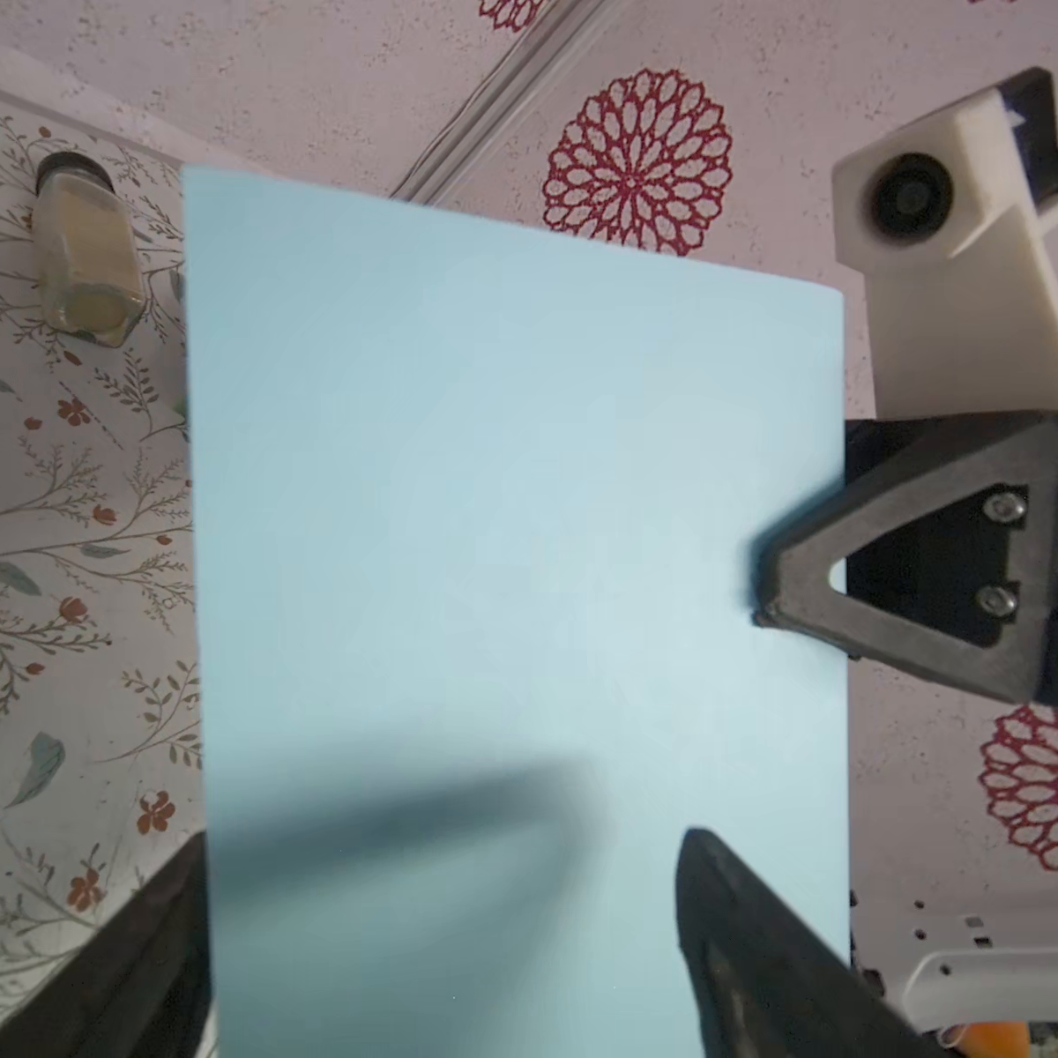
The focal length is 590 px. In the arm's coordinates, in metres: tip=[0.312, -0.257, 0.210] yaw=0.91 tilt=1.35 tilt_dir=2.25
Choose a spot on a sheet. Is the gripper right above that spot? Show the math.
Sheet: pixel (517, 512)
Spot straight below the gripper: (447, 866)
Offset right in the image ≈ -0.016 m, after correcting for the viewing angle (in raw pixels, the point is right of the landing spot)
Offset up in the image ≈ 0.039 m
Image right, in the arm's axes = (cos(yaw), sin(yaw)) = (cos(0.91), sin(0.91)) = (0.614, 0.790)
Image up, in the arm's axes = (-sin(yaw), cos(yaw)) = (-0.790, 0.614)
Move = offset right * image right + offset up * image up = -0.016 * (0.614, 0.790) + 0.039 * (-0.790, 0.614) = (-0.041, 0.011) m
New position = tip + move = (0.312, -0.257) + (-0.041, 0.011) = (0.271, -0.246) m
Length of the move = sqrt((-0.041)^2 + 0.011^2) = 0.042 m
Lined up (within 0.02 m)? 0.042 >= 0.02, so no
